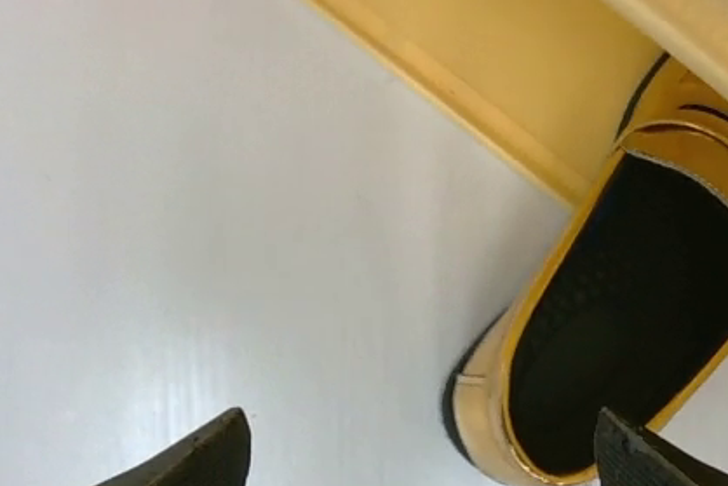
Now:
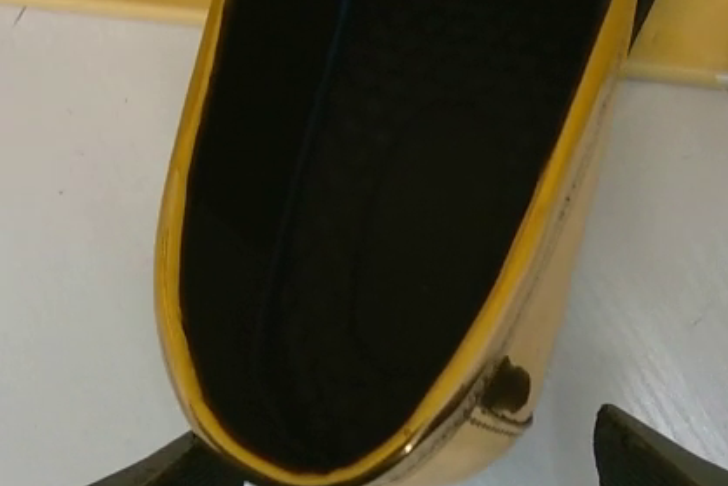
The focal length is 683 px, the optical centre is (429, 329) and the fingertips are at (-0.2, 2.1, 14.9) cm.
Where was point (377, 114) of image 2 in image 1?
[578, 279]
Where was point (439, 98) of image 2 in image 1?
[613, 289]
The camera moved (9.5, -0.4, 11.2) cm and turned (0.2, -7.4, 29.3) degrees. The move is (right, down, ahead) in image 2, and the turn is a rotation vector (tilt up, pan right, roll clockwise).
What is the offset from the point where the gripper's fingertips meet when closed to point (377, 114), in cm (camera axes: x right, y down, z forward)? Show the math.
In image 1: (578, 279)
Lens distortion: small
Corrected for the turn = (578, 279) rotated by (-0.2, 7.4, -29.3) degrees = (624, 188)
Parallax in x = 624 − 377 = 247 px
Pixels from centre = 624 − 429 = 195 px
Depth = (focal length × move right − pixels from centre × move ahead) / parallax = (683 × 9.5 − 195 × 11.2) / 247 = (6488.5 − 2184) / 247 = 4304.5 / 247 = 17.4 cm
Right of the camera = (x − centre x) × depth / focal length = (377 − 429) × 17.4 / 683 = -1.3 cm
Down from the camera = (y − centre y) × depth / focal length = (114 − 329) × 17.4 / 683 = -5.5 cm
Offset = (right, down, depth) − fingertips = (-1.3, -5.5, 17.4) − (-0.2, 2.1, 14.9) = (-1.1, -7.6, 2.5) cm
Between the fingers? no
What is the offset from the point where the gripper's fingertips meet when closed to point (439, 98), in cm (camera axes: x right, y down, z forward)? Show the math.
In image 1: (613, 289)
Lens distortion: small
Corrected for the turn = (613, 289) rotated by (-0.2, 7.4, -29.3) degrees = (662, 179)
Parallax in x = 662 − 439 = 223 px
Pixels from centre = 662 − 429 = 233 px
Depth = (focal length × move right − pixels from centre × move ahead) / parallax = (683 × 9.5 − 233 × 11.2) / 223 = (6488.5 − 2609.6) / 223 = 3878.9 / 223 = 17.4 cm
Right of the camera = (x − centre x) × depth / focal length = (439 − 429) × 17.4 / 683 = 0.3 cm
Down from the camera = (y − centre y) × depth / focal length = (98 − 329) × 17.4 / 683 = -5.9 cm
Offset = (right, down, depth) − fingertips = (0.3, -5.9, 17.4) − (-0.2, 2.1, 14.9) = (0.5, -8.0, 2.5) cm
Between the fingers? no
